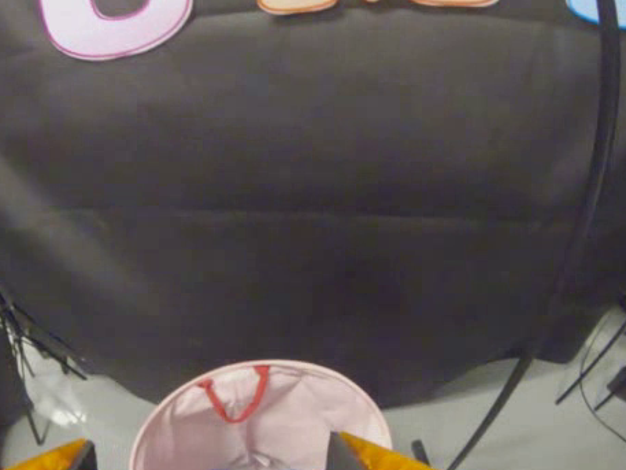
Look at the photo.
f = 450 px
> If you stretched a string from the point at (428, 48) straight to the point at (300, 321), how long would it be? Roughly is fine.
59 centimetres
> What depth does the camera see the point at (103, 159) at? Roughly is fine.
65 centimetres
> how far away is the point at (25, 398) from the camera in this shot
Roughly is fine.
90 centimetres
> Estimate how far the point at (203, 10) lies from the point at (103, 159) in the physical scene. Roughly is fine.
32 centimetres
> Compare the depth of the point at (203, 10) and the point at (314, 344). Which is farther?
The point at (314, 344)
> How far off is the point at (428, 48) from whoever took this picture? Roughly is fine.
57 centimetres
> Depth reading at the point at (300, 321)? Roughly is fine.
83 centimetres
